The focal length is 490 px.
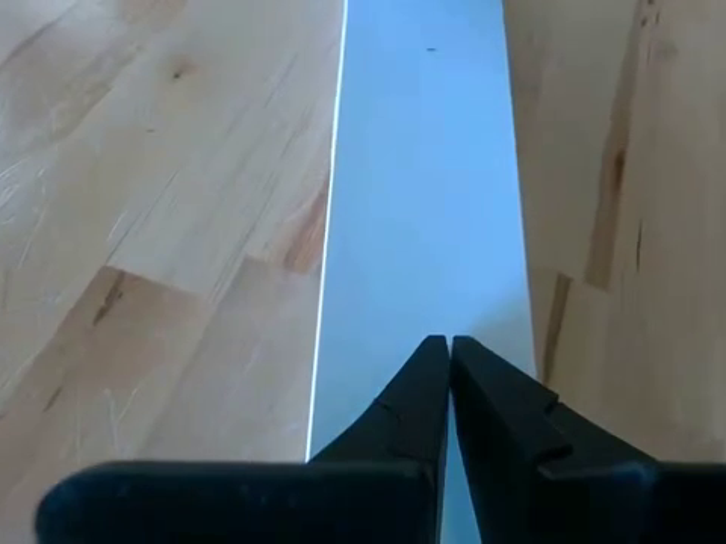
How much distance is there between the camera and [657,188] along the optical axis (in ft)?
0.603

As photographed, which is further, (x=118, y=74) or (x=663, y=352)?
(x=118, y=74)

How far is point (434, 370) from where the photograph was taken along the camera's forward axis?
8.5cm

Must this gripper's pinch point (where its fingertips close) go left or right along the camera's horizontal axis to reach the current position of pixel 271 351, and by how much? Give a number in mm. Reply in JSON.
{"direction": "left", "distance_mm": 46}

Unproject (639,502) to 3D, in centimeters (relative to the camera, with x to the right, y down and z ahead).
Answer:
(2.1, 1.7, 3.5)

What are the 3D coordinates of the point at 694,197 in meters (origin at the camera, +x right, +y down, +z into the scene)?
(0.131, -0.030, 0.183)

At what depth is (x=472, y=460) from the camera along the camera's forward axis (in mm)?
83

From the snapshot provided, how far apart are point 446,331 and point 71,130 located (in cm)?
15.7

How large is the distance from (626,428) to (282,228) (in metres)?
0.128

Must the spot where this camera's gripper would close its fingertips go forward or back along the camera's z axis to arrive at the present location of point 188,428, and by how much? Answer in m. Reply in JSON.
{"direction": "forward", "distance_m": 0.033}

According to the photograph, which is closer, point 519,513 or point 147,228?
point 519,513

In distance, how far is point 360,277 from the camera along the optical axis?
122 mm

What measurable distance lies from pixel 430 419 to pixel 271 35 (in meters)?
0.194

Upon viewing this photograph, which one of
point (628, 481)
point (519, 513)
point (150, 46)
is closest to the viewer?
point (628, 481)

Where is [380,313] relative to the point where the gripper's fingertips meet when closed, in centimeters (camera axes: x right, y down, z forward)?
(-1.4, -1.0, 1.1)

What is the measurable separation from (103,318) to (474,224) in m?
0.115

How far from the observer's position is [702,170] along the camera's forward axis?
0.189 meters

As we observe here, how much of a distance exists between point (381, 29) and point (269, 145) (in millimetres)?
59

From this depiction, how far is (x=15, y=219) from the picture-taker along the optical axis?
0.169 meters

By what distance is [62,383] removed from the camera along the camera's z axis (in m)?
0.146

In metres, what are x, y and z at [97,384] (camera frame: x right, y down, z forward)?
(-0.076, 0.033, 0.146)

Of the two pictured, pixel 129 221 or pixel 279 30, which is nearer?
pixel 129 221

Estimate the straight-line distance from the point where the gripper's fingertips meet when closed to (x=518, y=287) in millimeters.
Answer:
32

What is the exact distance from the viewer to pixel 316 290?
16.0cm

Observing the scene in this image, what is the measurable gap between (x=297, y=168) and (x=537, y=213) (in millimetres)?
90

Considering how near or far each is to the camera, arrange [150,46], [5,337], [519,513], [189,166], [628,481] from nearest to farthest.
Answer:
[628,481] < [519,513] < [5,337] < [189,166] < [150,46]

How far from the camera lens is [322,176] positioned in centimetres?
18.0
